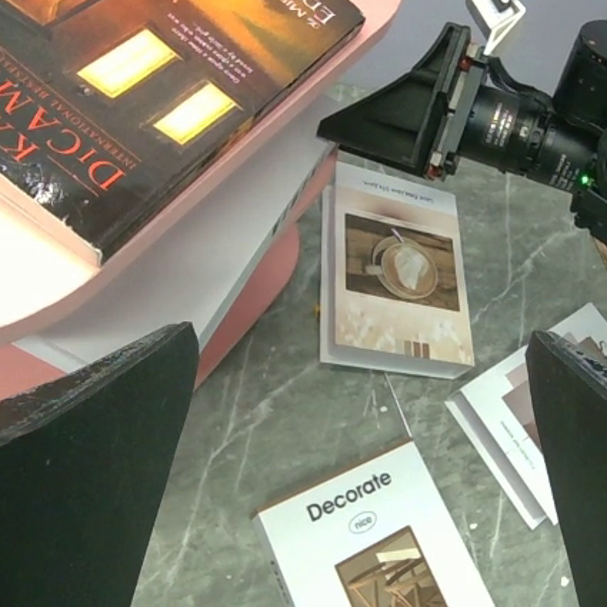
Measured along the approach axis, the fingertips are short of the plain white book near 363,546 by 6.5 cm.
